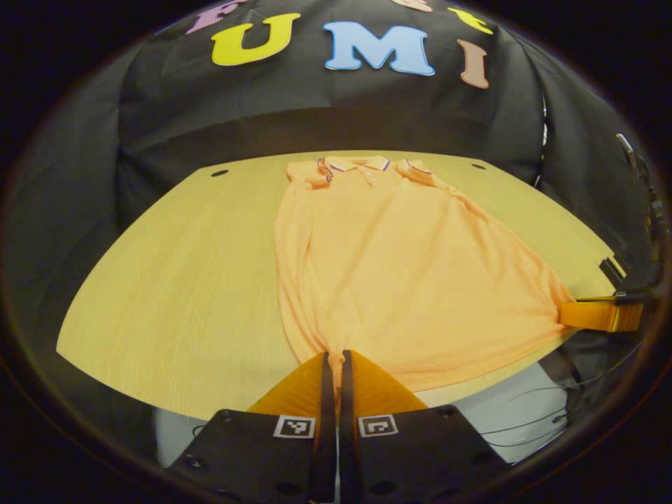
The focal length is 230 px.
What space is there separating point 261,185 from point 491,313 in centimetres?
46.9

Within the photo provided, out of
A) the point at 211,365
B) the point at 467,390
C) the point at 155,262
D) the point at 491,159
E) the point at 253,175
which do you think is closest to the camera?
the point at 467,390

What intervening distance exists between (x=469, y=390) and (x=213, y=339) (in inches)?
8.57

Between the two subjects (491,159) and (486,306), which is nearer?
(486,306)

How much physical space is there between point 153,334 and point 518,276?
409mm

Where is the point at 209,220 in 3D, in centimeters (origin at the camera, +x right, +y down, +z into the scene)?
(-21.3, -6.2, 33.2)

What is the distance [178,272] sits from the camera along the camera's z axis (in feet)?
0.755

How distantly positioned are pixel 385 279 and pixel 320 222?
0.449 feet

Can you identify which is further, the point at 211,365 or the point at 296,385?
the point at 211,365

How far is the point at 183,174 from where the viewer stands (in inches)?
26.80

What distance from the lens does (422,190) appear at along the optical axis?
0.387m

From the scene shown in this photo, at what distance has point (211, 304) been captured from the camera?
19.4cm

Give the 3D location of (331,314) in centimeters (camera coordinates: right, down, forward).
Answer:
(-0.4, 6.1, 18.4)

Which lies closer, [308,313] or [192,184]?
[308,313]

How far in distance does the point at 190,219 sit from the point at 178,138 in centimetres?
57.4

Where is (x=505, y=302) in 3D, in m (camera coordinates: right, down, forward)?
(0.174, 0.057, 0.176)

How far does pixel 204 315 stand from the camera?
0.600 feet

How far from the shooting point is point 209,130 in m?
0.584

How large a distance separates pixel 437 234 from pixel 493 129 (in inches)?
28.01

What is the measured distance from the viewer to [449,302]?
0.611 feet

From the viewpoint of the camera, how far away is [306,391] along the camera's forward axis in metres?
0.091

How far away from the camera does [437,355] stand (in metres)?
0.145

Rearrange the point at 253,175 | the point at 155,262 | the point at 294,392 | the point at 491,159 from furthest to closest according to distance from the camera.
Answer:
the point at 491,159 → the point at 253,175 → the point at 155,262 → the point at 294,392
